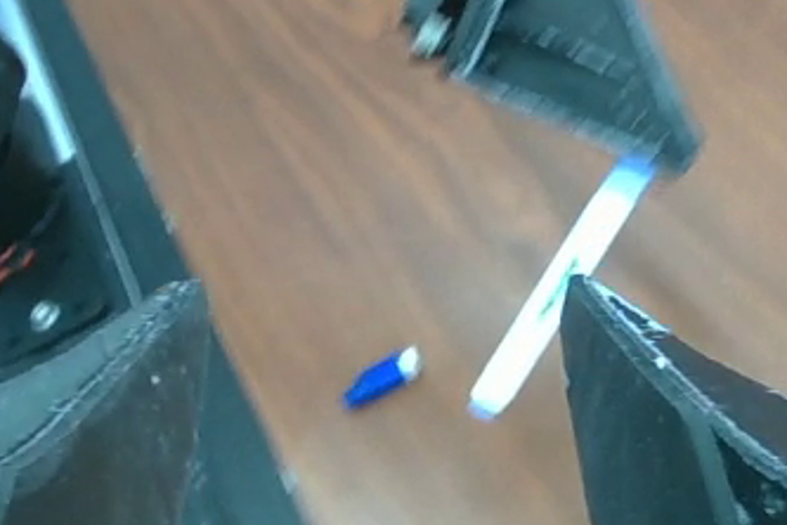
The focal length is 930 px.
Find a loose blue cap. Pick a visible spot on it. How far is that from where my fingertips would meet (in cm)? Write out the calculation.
Where the fingertips would meet: pixel (381, 299), depth ≈ 14.9 cm
Loose blue cap: pixel (384, 377), depth ≈ 45.3 cm
Ahead = object depth − fingertip depth = 45.3 − 14.9 = 30.4 cm
Right of the fingertips ≈ -0.2 cm
Down from the fingertips ≈ 7.4 cm
Total distance = √(ahead² + right² + down²) = √(30.4² + (-0.2)² + 7.4²) = 31.3 cm
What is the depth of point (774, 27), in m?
0.55
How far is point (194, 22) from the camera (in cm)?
65.8
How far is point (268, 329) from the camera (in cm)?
49.8
